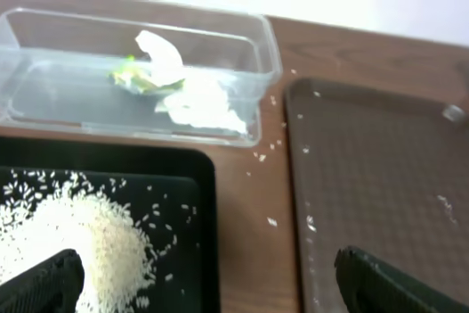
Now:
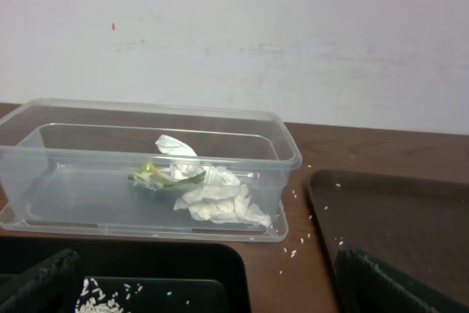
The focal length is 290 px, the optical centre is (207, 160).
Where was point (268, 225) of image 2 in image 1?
[243, 131]
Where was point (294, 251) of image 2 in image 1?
[263, 156]
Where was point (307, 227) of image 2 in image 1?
[279, 134]
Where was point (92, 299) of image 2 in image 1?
[82, 190]
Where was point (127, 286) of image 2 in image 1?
[113, 180]
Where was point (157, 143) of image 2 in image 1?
[137, 39]
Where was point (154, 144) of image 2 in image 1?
[134, 41]
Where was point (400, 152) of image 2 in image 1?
[388, 61]
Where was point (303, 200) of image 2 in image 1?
[281, 107]
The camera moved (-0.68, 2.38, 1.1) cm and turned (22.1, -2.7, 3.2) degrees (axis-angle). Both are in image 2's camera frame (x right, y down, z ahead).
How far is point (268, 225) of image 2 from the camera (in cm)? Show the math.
In image 1: (243, 131)
Lens distortion: small
With the camera's turn undone = (243, 131) rotated by (-22.1, 2.7, -3.2) degrees = (260, 243)
Shift in y = 243 - 225 = 18 px
Pixels from centre = 243 - 160 = 83 px
Depth = (focal length * move down - pixels from centre * move ahead) / shift = (290 * 2.38 - 83 * 1.1) / 18 = (690.2 - 91.3) / 18 = 598.9 / 18 = 33.3 cm
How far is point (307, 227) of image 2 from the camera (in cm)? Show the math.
In image 1: (279, 134)
Lens distortion: small
With the camera's turn undone = (279, 134) rotated by (-22.1, 2.7, -3.2) degrees = (299, 244)
Shift in y = 244 - 227 = 17 px
Pixels from centre = 244 - 160 = 84 px
Depth = (focal length * move down - pixels from centre * move ahead) / shift = (290 * 2.38 - 84 * 1.1) / 17 = (690.2 - 92.4) / 17 = 597.8 / 17 = 35.2 cm
